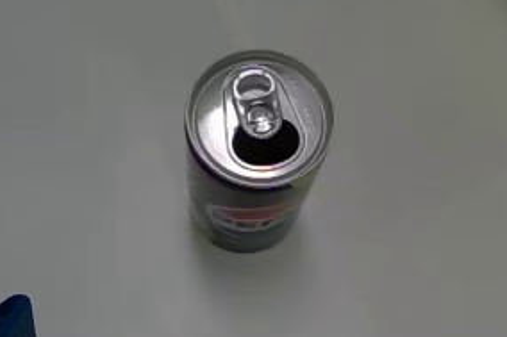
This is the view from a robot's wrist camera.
| the can measured width | 46 mm |
